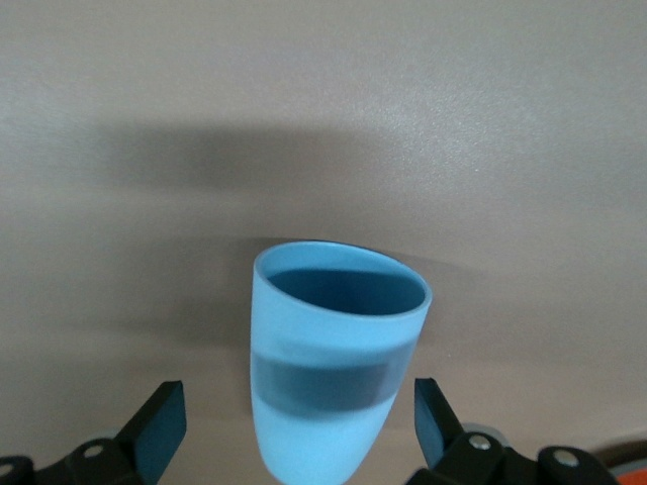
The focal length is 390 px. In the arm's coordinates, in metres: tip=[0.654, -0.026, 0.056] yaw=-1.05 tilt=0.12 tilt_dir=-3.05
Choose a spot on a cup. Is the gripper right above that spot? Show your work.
Cup: pixel (334, 354)
Going straight down, the gripper lands at: (300, 386)
Gap right in the image ≈ 0.015 m
Gap up in the image ≈ 0.022 m
Image right, in the arm's axes = (cos(yaw), sin(yaw)) = (cos(-1.05), sin(-1.05)) = (0.498, -0.867)
Image up, in the arm's axes = (-sin(yaw), cos(yaw)) = (0.867, 0.498)
Move = gap right × image right + gap up × image up = 0.015 × (0.498, -0.867) + 0.022 × (0.867, 0.498) = (0.027, -0.002) m
Target = tip + move = (0.654, -0.026) + (0.027, -0.002) = (0.681, -0.028) m
Length of the move = √(0.027² + (-0.002)²) = 0.027 m
Lined up (within 0.02 m)? 0.027 ≥ 0.02, so no
